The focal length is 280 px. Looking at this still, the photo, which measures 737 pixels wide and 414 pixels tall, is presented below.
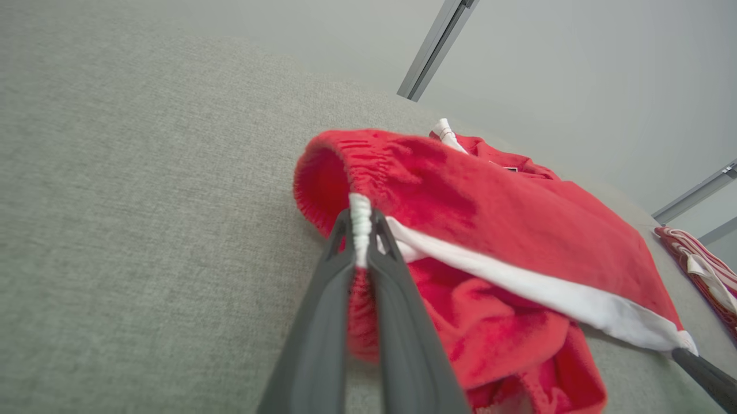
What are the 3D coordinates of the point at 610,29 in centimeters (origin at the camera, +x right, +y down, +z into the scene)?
(52.7, -36.9, 59.4)

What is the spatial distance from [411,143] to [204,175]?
0.365 feet

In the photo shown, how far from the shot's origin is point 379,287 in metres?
0.072

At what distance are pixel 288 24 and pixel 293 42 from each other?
0.034 m

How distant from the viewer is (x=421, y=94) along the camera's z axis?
690 mm

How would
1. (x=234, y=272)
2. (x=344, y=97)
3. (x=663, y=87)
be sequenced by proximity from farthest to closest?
(x=663, y=87) → (x=344, y=97) → (x=234, y=272)

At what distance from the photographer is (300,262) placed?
0.453 feet

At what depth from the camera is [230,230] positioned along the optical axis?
5.28 inches

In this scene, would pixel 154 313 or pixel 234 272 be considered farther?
pixel 234 272

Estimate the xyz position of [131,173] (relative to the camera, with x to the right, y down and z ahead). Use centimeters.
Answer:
(-11.6, -1.1, 13.4)

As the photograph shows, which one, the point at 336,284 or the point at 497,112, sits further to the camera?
the point at 497,112

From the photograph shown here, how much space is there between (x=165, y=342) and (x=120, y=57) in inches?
8.06

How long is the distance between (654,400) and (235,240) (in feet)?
0.926

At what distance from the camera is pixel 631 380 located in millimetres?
177

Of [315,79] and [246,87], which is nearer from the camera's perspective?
[246,87]

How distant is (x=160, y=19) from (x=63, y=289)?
0.272m

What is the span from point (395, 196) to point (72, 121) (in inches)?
6.81

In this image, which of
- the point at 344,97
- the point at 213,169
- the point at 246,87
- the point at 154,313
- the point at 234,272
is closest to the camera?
the point at 154,313

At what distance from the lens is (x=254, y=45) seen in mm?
293

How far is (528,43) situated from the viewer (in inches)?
24.18

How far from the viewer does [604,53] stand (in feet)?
2.059

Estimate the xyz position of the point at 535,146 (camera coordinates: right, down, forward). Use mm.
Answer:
(466, -141, 789)

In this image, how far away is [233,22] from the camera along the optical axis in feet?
1.805
